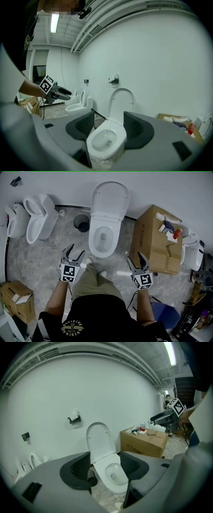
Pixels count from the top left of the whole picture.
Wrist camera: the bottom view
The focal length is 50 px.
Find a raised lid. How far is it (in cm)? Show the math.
Pixel: (98, 440)
Edges: (87, 444), (112, 438)
Span in pixels = √((112 − 87)² + (444 − 438)²) = 26 px
True span ≈ 36.9 cm
Depth = focal length × true span ÷ span in pixels = 50 × 36.9 ÷ 26 = 71.0 cm
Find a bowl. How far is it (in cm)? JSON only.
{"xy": [113, 474], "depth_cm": 64.3}
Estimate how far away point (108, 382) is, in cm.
78.7
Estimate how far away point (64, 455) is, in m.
0.708
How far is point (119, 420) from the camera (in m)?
1.043
